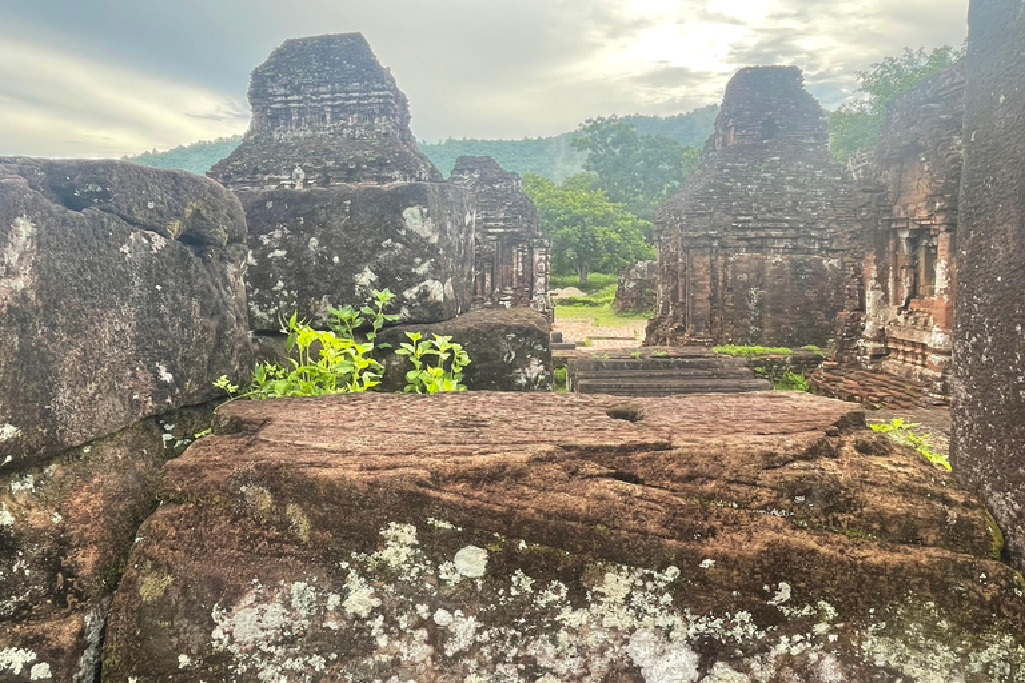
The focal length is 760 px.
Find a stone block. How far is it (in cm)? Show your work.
Position in the image: (358, 250)
Endpoints: (251, 255), (473, 244)
Apparent span = sqrt((473 - 251)^2 + (255 - 244)^2) = 222 px
Physical span: about 85.7 cm
Depth = focal length * physical span / apparent span = 760 * 85.7 / 222 = 293.4 cm
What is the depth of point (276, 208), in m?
2.957
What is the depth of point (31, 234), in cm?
213.6
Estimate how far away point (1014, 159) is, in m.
2.131
